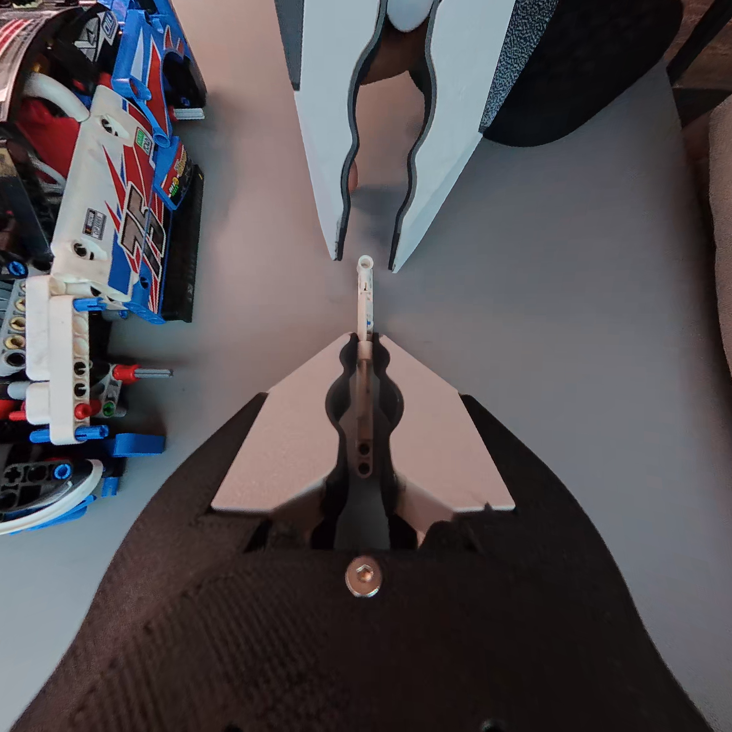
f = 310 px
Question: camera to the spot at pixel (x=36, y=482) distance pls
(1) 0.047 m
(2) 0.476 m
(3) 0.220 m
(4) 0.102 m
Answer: 4

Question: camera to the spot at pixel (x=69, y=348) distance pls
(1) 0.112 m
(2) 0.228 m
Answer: 1

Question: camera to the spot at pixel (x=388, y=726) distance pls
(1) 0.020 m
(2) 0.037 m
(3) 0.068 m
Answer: 2

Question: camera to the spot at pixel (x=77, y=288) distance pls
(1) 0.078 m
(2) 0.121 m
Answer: 2

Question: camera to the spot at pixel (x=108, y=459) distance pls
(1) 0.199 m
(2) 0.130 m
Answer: 2

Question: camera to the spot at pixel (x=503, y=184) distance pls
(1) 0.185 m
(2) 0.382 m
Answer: 1

